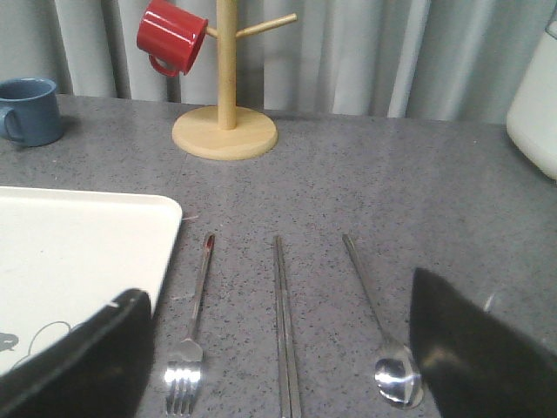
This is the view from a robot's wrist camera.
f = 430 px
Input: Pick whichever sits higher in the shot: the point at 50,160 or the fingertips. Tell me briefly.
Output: In the shot, the point at 50,160 appears higher than the fingertips.
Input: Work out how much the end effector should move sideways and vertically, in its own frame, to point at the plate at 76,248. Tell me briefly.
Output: It's 195 mm left and 118 mm down.
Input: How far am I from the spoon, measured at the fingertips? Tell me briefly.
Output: Distance is 248 mm.
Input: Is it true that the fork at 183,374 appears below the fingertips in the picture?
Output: Yes.
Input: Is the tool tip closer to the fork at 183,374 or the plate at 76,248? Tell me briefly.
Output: Closest is the fork.
